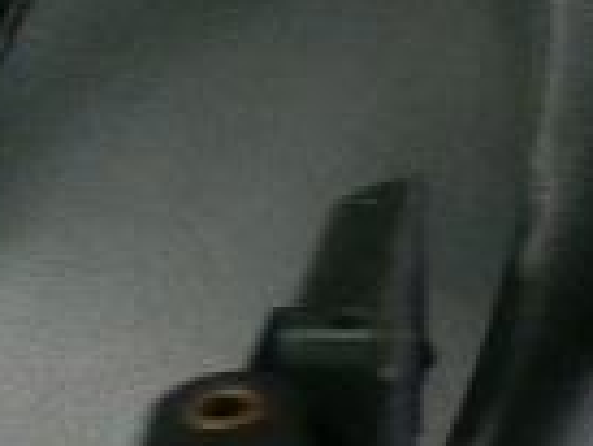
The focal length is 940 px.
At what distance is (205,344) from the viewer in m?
0.164

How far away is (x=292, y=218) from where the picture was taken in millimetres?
160

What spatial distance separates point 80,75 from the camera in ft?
0.553

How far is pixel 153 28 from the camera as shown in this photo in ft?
0.542

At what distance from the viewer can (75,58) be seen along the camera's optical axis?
0.168 m

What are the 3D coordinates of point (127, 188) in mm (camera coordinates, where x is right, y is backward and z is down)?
(-28, -168, -6)

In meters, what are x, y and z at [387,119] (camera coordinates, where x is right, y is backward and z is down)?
(0.016, -0.156, -0.017)

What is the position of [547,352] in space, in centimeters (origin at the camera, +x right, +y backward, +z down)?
(2.6, -9.3, 1.3)

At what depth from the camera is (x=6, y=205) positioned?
17.3 centimetres

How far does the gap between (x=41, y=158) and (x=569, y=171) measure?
4.23 inches

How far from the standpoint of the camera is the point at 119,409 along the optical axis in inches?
6.65

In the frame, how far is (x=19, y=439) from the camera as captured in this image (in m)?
0.173

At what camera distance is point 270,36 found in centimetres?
16.1
